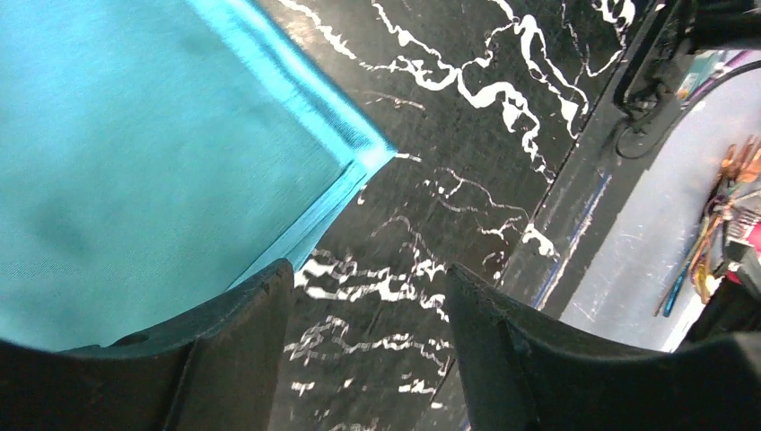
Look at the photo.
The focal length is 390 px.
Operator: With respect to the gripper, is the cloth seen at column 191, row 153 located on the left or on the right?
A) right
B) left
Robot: B
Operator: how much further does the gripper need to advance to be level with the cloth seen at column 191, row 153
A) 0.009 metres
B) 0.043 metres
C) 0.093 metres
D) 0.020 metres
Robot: B
